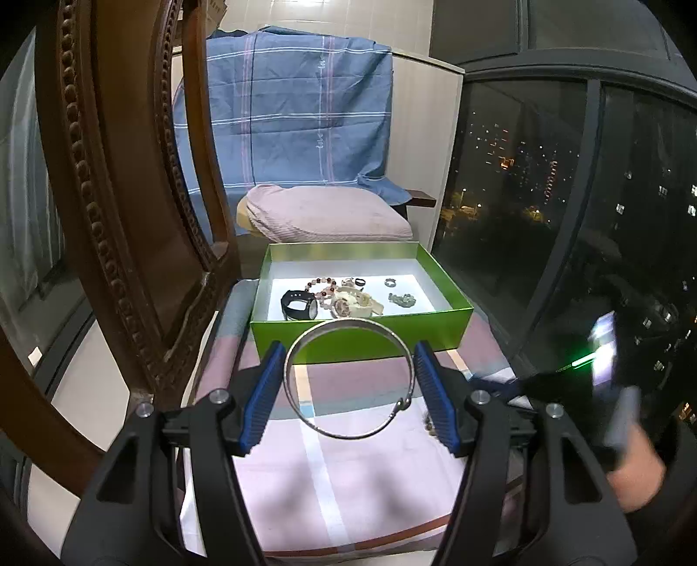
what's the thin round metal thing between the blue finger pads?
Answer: it looks like a silver-coloured bangle.
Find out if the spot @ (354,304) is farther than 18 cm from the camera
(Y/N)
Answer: Y.
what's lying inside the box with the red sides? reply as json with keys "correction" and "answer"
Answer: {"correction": "the box's sides are green, not red", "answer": "a pile of jewellery and a black watch"}
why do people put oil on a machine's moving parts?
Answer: oil cuts down friction so the parts move smoothly and wear out more slowly.
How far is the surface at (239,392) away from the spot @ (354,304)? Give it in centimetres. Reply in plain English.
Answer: Around 30.7 cm, point to point.
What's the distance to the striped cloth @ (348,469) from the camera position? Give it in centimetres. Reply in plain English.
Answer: The camera is 20.6 cm from the striped cloth @ (348,469).
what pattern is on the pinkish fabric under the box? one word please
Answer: striped
